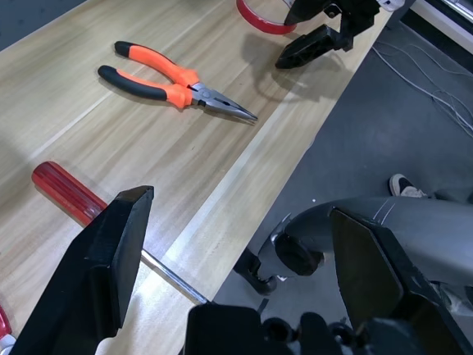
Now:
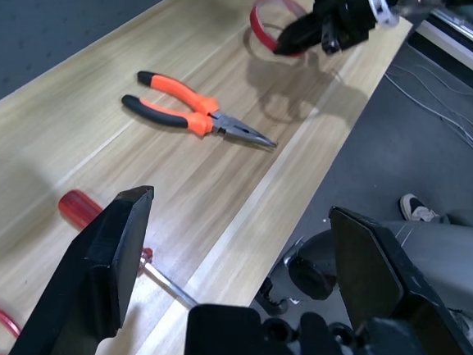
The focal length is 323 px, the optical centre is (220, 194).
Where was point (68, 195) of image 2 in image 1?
[42, 166]
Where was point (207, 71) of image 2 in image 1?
[188, 43]
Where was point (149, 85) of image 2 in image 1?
[127, 56]
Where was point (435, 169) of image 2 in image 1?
[424, 149]
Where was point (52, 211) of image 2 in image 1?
[27, 184]
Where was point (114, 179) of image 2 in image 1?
[91, 152]
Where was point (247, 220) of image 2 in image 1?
[226, 193]
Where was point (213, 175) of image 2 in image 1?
[192, 148]
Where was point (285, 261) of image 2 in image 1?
[272, 239]
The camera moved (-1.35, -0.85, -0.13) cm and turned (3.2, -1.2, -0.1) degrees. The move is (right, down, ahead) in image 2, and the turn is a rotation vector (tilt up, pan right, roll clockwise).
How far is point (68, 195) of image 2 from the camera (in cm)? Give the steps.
Match in image 1: (42, 166)
Lens distortion: small
Corrected for the turn = (42, 166) rotated by (-3.2, 1.2, 0.1) degrees = (51, 184)
Parallax in x = 51 − 68 = -17 px
Pixels from centre = 51 − 220 = -169 px
Depth = (focal length × move right − pixels from centre × move ahead) / parallax = (323 × (-1.35) − (-169) × (-0.13)) / (-17) = (-436.05 − 21.97) / (-17) = -458.02 / (-17) = 26.9 cm
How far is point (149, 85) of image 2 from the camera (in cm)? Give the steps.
Match in image 1: (127, 56)
Lens distortion: small
Corrected for the turn = (127, 56) rotated by (-3.2, 1.2, 0.1) degrees = (136, 77)
Parallax in x = 136 − 149 = -13 px
Pixels from centre = 136 − 220 = -84 px
Depth = (focal length × move right − pixels from centre × move ahead) / parallax = (323 × (-1.35) − (-84) × (-0.13)) / (-13) = (-436.05 − 10.92) / (-13) = -446.97 / (-13) = 34.4 cm
